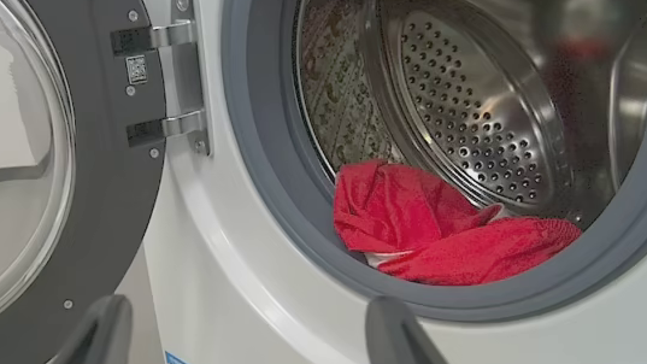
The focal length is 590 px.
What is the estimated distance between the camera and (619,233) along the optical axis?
0.344m

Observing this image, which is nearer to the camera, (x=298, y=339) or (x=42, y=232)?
(x=42, y=232)

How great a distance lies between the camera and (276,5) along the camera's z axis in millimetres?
487

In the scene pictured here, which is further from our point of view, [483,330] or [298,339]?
[298,339]

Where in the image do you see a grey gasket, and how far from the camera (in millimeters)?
(254, 87), 490 millimeters

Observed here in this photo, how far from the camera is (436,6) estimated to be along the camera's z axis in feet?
2.509

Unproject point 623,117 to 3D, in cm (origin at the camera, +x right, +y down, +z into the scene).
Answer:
(29.6, -6.2, 65.9)

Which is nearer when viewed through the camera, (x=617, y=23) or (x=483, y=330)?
(x=483, y=330)

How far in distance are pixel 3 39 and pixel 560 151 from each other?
1.891ft

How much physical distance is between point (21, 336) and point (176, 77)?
251 millimetres

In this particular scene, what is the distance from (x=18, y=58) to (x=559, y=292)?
37.7cm

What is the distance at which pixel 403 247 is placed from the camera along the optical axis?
18.69 inches

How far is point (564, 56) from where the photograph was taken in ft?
2.241

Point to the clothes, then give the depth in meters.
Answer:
(447, 235), 0.483 meters

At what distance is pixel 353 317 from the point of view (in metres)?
0.480

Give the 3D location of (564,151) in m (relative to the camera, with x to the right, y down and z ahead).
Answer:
(0.258, -0.031, 0.707)

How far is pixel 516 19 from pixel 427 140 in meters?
0.180

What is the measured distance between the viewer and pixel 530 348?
39.6 centimetres

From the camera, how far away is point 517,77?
2.367 feet

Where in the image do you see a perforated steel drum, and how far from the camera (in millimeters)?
(483, 87), 754 millimeters
